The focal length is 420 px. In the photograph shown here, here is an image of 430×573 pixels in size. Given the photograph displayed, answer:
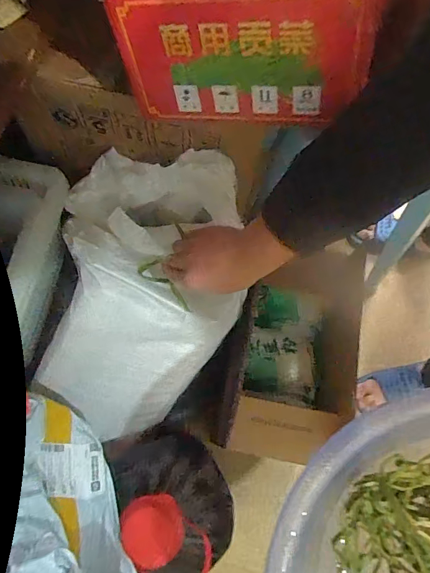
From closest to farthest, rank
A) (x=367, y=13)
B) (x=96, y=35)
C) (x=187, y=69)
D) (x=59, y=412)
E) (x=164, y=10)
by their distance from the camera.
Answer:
(x=367, y=13) < (x=164, y=10) < (x=187, y=69) < (x=96, y=35) < (x=59, y=412)

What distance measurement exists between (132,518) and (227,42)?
52.6cm

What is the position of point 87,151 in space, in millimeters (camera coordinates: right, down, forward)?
(-188, -200, 621)

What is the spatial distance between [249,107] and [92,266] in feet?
0.937

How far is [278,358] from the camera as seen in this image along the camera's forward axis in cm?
82.7

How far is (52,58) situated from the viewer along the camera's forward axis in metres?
0.486

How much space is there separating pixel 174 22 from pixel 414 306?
0.867 metres

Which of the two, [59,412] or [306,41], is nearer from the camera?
[306,41]

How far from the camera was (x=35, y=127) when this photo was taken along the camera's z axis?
60.4 centimetres

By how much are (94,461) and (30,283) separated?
0.254m

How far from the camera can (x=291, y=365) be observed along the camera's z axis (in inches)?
32.46

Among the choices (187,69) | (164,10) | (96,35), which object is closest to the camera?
(164,10)

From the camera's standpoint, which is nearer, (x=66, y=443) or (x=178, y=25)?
(x=178, y=25)

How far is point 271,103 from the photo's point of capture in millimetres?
403

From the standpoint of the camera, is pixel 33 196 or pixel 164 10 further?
pixel 33 196

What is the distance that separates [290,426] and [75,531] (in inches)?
14.24

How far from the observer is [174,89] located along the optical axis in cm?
41.5

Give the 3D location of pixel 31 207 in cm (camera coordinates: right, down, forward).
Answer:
(-25.4, -11.0, 58.0)

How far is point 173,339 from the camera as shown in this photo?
602 mm

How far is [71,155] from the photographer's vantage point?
24.87 inches

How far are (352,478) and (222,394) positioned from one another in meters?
0.436

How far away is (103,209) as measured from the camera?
0.626 metres

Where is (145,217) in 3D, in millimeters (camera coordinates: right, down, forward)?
(-107, -107, 645)
